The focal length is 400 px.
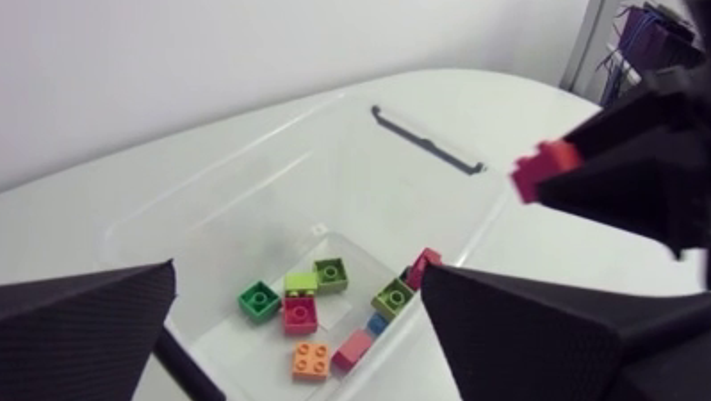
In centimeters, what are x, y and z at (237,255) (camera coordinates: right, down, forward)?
(-10.8, 5.2, 36.1)

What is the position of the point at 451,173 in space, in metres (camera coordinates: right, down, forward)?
(0.088, -0.023, 0.359)

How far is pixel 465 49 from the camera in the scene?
90.2 centimetres

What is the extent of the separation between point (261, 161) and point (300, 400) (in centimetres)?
22.2

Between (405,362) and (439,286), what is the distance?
1.028 feet

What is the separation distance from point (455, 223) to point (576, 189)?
206 mm

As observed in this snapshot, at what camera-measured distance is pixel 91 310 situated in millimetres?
61

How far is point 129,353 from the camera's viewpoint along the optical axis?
0.245ft

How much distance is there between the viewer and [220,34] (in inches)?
20.47

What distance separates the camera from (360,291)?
1.421ft

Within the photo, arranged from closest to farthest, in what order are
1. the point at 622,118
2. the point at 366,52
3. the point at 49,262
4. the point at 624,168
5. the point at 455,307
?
the point at 455,307 → the point at 624,168 → the point at 622,118 → the point at 49,262 → the point at 366,52

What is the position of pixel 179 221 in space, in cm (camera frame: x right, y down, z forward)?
(-13.2, 1.8, 28.4)

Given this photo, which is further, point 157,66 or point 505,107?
point 505,107

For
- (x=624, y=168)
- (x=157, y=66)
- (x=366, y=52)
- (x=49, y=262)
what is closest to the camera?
(x=624, y=168)

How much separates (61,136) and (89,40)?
154 millimetres

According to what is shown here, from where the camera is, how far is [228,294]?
377 mm

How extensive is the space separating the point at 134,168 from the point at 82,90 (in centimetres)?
13.7

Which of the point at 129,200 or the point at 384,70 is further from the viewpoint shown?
the point at 384,70

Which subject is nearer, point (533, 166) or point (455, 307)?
point (455, 307)

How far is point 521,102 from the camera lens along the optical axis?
0.781m

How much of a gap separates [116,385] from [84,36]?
50.0 cm

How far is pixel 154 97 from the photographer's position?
52.1 centimetres

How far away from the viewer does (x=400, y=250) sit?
1.445ft
